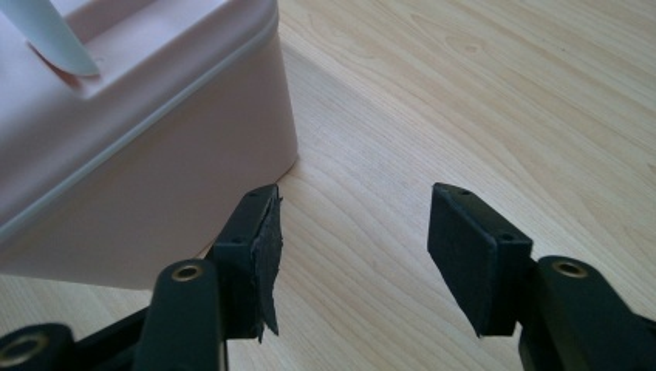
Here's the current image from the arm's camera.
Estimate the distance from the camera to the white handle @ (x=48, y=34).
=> about 92 millimeters
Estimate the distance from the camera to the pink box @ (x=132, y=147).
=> about 120 millimeters
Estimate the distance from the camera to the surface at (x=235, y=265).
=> about 72 millimeters
